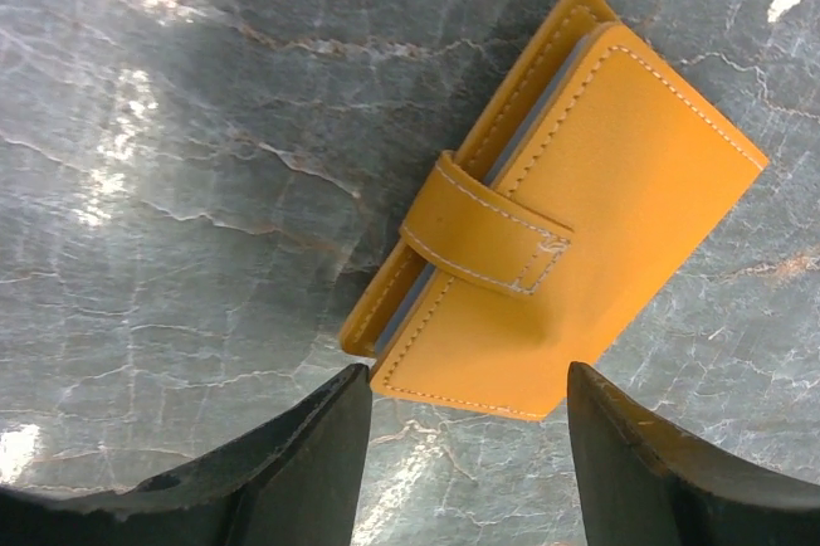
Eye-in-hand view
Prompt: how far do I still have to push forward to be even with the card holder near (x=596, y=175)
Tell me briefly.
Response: 2.0 cm from the fingertips.

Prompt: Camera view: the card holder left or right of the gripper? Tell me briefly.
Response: Right, I think.

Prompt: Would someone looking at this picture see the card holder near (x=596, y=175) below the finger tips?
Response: No.

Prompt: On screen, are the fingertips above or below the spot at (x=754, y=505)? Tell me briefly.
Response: The fingertips appear above the spot at (x=754, y=505) in the picture.

